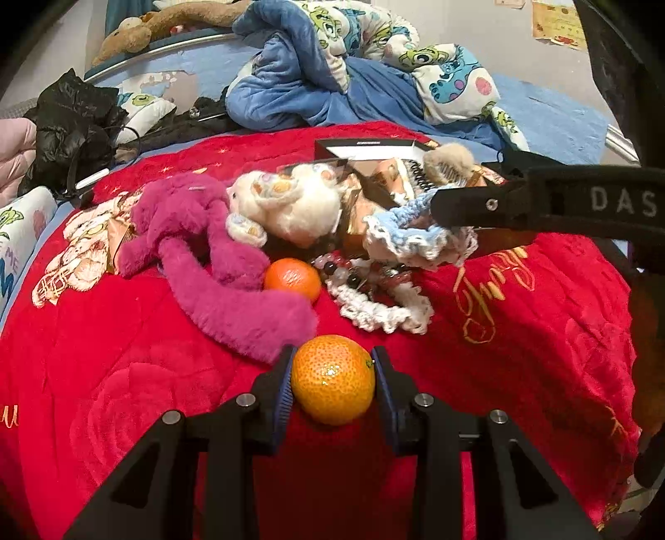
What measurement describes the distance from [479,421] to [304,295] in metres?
0.12

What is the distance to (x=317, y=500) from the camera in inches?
3.37

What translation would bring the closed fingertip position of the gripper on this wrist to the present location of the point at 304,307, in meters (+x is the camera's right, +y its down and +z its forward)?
(-0.016, -0.022, 0.009)

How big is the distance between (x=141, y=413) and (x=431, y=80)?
1.14 m

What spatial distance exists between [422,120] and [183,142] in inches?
34.83

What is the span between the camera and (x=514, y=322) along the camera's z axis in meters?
0.17

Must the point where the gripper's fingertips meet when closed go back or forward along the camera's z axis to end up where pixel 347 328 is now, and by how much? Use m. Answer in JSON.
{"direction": "forward", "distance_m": 0.028}

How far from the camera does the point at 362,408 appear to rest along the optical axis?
9.6 centimetres

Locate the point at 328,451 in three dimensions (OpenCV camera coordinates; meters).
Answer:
(-0.002, 0.081, 0.105)

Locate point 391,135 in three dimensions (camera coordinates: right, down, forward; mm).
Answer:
(163, -414, 605)

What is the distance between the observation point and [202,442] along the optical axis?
0.199 feet

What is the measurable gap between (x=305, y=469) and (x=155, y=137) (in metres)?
1.02

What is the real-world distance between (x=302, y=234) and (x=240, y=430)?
137mm

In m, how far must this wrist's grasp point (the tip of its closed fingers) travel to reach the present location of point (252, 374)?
0.05

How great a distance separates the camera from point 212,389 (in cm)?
12.2

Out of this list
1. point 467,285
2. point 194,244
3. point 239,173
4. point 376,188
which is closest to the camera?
point 194,244

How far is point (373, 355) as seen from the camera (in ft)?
0.36

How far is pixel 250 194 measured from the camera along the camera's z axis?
163 mm

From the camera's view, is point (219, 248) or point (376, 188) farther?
point (376, 188)

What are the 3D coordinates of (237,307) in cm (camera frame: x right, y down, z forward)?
(-5.3, 1.2, 13.4)

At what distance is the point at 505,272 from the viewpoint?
0.670 feet

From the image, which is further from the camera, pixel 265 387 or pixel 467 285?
pixel 467 285

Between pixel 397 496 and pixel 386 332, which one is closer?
pixel 397 496

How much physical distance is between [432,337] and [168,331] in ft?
0.59

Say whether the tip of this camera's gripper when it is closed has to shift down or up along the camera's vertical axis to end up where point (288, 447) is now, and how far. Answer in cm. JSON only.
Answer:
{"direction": "down", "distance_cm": 4.5}

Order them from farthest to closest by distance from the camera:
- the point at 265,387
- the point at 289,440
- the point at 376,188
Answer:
the point at 376,188 → the point at 289,440 → the point at 265,387

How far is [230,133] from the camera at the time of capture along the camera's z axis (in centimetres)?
71.1
